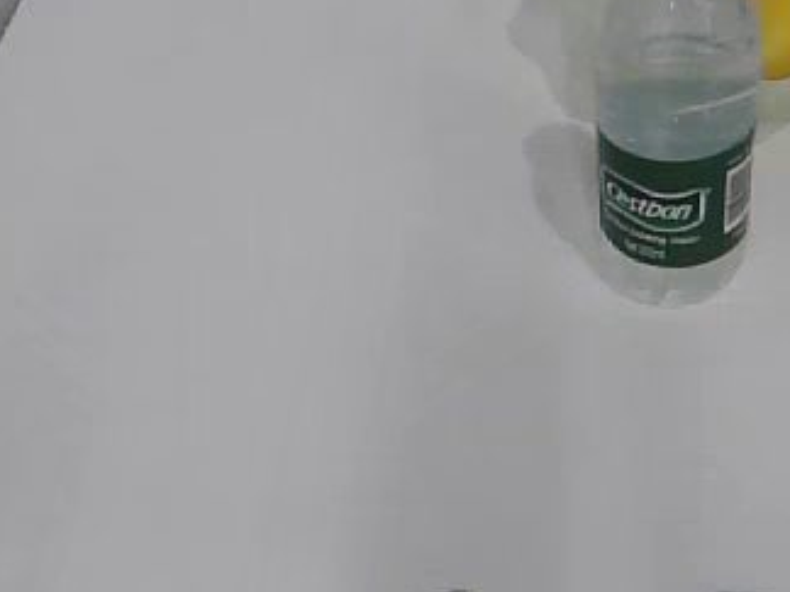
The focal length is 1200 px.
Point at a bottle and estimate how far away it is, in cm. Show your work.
Position in the image: (676, 64)
Endpoints: (598, 71), (759, 71)
Size in the image = 759 - 598 = 161 px
True size: about 5.4 cm
Depth = focal length * true size / size in the image = 1200 * 5.4 / 161 = 40.2 cm
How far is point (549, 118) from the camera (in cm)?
55.6
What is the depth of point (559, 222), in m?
0.509
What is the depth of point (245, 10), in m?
0.626
